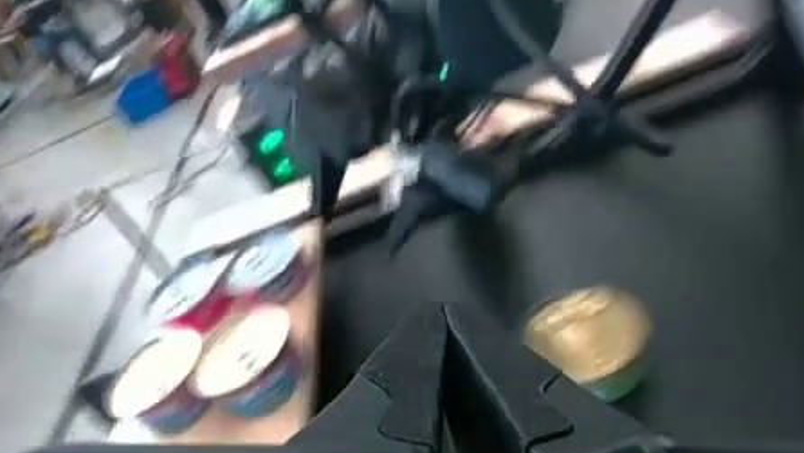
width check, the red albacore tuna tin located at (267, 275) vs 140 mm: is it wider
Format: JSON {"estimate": false}
